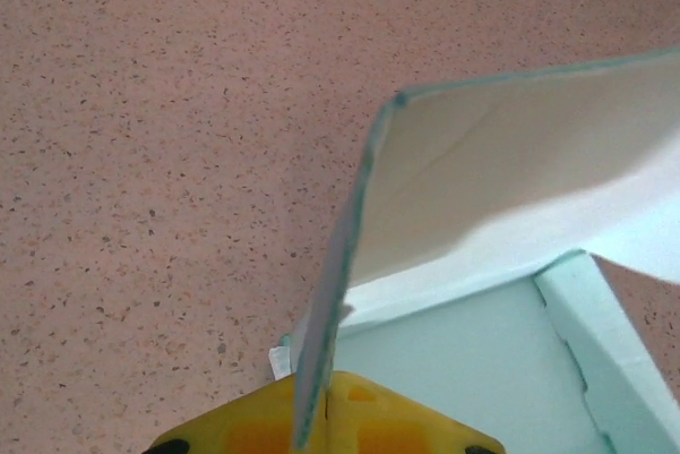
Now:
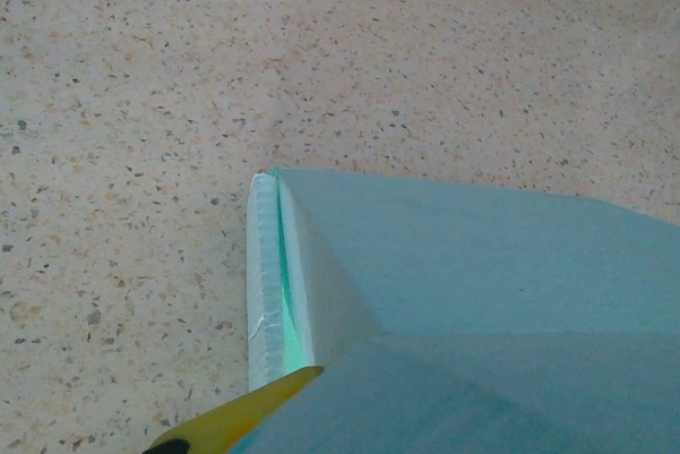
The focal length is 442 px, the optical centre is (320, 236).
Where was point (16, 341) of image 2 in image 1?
[173, 369]
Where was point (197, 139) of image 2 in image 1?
[274, 208]
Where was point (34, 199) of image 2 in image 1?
[168, 267]
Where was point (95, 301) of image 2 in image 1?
[221, 337]
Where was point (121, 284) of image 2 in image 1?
[236, 323]
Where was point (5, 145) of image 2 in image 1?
[143, 229]
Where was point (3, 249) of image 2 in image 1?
[154, 305]
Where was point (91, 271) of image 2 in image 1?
[214, 315]
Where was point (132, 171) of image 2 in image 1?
[232, 238]
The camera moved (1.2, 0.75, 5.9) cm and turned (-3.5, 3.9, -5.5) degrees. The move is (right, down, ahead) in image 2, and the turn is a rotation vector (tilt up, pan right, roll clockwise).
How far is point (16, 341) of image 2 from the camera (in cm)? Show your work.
Match in image 1: (173, 369)
Lens distortion: small
Corrected for the turn = (173, 369) rotated by (3.5, -3.9, 5.5) degrees = (130, 327)
Shift in x = 130 - 16 = 114 px
Pixels from centre = 130 - 320 = -190 px
Depth = (focal length × move right - pixels from centre × move ahead) / shift = (442 × 1.2 - (-190) × 5.9) / 114 = (530.4 - (-1121)) / 114 = 1651.4 / 114 = 14.5 cm
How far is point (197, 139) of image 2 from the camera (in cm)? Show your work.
Match in image 1: (274, 208)
Lens distortion: small
Corrected for the turn = (274, 208) rotated by (3.5, -3.9, 5.5) degrees = (247, 175)
Shift in x = 247 - 197 = 50 px
Pixels from centre = 247 - 320 = -73 px
Depth = (focal length × move right - pixels from centre × move ahead) / shift = (442 × 1.2 - (-73) × 5.9) / 50 = (530.4 - (-430.7)) / 50 = 961.1 / 50 = 19.2 cm
